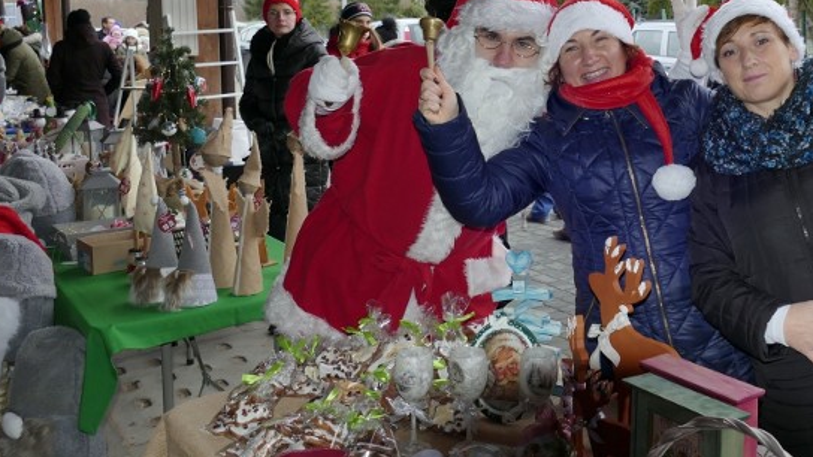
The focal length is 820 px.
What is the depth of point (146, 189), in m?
2.787
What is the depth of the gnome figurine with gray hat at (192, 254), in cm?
248.4
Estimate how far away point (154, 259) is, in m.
2.496
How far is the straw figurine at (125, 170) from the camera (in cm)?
332.4
